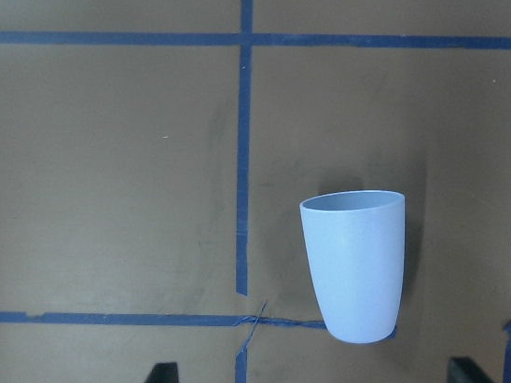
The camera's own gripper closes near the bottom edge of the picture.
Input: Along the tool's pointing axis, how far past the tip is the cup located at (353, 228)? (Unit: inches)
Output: 5.6
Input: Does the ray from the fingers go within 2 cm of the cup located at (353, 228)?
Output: nope
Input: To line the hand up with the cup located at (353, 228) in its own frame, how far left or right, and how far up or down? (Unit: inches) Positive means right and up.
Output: 1.5, 1.3
